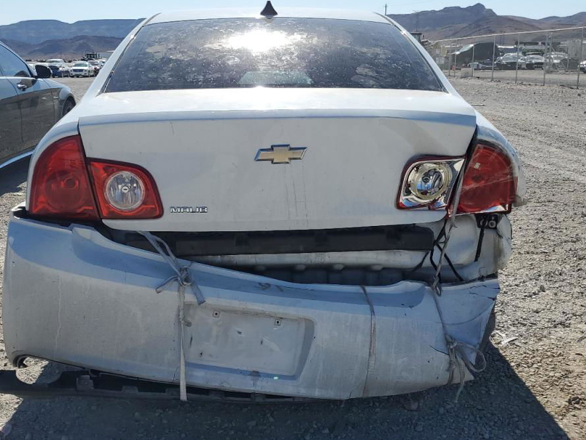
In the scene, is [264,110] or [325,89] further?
[325,89]

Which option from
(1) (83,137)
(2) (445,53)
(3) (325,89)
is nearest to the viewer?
(1) (83,137)

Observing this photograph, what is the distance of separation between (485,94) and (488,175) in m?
19.1

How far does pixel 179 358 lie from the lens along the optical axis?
7.17 feet

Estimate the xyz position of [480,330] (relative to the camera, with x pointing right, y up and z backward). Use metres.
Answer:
(0.66, -0.39, -2.33)

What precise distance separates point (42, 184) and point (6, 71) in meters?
5.15

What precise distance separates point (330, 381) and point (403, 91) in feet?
4.00

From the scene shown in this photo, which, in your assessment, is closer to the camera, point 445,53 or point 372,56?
point 372,56

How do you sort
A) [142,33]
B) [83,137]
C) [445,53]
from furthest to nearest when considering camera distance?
[445,53] > [142,33] > [83,137]

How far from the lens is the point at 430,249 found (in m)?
2.39

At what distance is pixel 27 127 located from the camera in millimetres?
6830

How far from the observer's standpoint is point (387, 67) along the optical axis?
298 cm

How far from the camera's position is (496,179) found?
7.87 feet

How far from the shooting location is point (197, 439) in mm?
2517

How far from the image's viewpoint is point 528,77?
29.1 m

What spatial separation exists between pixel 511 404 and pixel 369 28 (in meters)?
1.96

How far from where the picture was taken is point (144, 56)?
301cm

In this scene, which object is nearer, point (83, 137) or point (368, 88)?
point (83, 137)

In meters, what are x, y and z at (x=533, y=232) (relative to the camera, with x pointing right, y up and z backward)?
(1.82, -0.09, -5.00)

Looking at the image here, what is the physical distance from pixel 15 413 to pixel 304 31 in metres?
2.19

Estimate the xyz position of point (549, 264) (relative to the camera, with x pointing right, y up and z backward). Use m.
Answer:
(1.66, -0.29, -4.28)

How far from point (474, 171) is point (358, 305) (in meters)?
0.65

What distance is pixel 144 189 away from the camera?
2182mm
